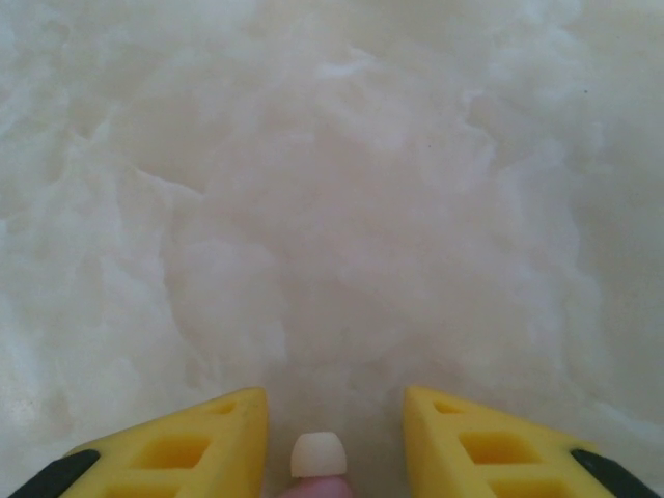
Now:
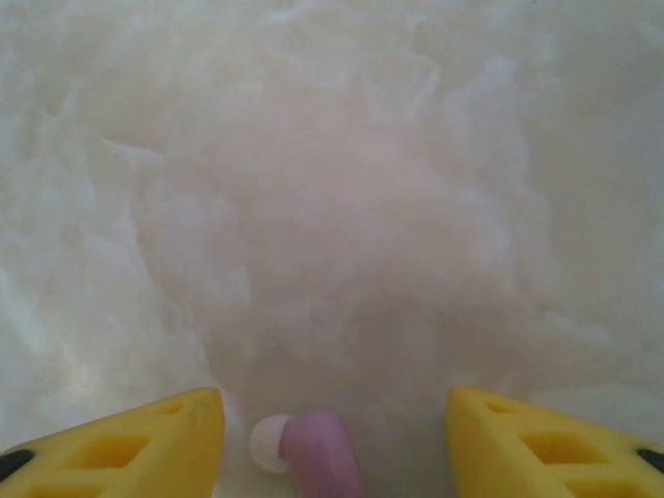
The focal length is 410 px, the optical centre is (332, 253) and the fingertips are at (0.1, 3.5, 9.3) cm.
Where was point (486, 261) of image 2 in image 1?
[536, 341]
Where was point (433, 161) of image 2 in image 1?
[484, 233]
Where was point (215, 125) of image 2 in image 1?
[260, 170]
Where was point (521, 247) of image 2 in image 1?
[571, 330]
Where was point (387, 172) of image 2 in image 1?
[438, 239]
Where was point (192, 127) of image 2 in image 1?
[235, 169]
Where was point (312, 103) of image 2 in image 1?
[364, 160]
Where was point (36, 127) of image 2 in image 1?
[65, 148]
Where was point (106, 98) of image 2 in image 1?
[145, 127]
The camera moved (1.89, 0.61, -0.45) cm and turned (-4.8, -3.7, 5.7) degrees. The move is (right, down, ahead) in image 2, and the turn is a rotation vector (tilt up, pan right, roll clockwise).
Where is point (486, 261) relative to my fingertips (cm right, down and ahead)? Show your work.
Match in image 1: (536, 341)
Lens distortion: small
Without the rotation = (536, 341) rotated by (4.8, 3.7, -5.7) degrees = (574, 286)
Disparity in x = 574 − 486 = 88 px
Pixels from centre = 574 − 332 = 242 px
Depth = (focal length × move right − pixels from centre × move ahead) / disparity = (410 × 1.89 − 242 × (-0.45)) / 88 = (774.9 − (-108.9)) / 88 = 883.8 / 88 = 10.0 cm
Right of the camera = (x − centre x) × depth / focal length = (486 − 332) × 10.0 / 410 = 3.8 cm
Down from the camera = (y − centre y) × depth / focal length = (261 − 253) × 10.0 / 410 = 0.2 cm
Offset = (right, down, depth) − fingertips = (3.8, 0.2, 10.0) − (0.1, 3.5, 9.3) = (3.7, -3.3, 0.7) cm
Between the fingers? no
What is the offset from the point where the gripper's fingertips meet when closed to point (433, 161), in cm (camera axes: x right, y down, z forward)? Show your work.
Match in image 1: (484, 233)
Lens distortion: small
Without the rotation = (484, 233) rotated by (4.8, 3.7, -5.7) degrees = (512, 180)
Disparity in x = 512 − 433 = 79 px
Pixels from centre = 512 − 332 = 180 px
Depth = (focal length × move right − pixels from centre × move ahead) / disparity = (410 × 1.89 − 180 × (-0.45)) / 79 = (774.9 − (-81)) / 79 = 855.9 / 79 = 10.8 cm
Right of the camera = (x − centre x) × depth / focal length = (433 − 332) × 10.8 / 410 = 2.7 cm
Down from the camera = (y − centre y) × depth / focal length = (161 − 253) × 10.8 / 410 = -2.4 cm
Offset = (right, down, depth) − fingertips = (2.7, -2.4, 10.8) − (0.1, 3.5, 9.3) = (2.6, -5.9, 1.5) cm
Between the fingers? no
